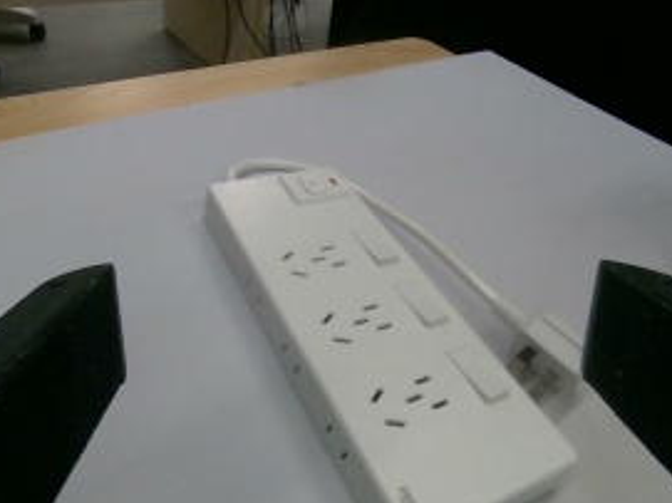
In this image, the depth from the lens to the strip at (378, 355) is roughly 24 cm.
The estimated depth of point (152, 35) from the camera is 197 cm.
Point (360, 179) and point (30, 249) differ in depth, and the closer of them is point (30, 249).
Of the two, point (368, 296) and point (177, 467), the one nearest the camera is point (177, 467).
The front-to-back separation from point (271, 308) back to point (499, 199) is 15 cm.
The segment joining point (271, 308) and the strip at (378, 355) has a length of 5 cm.
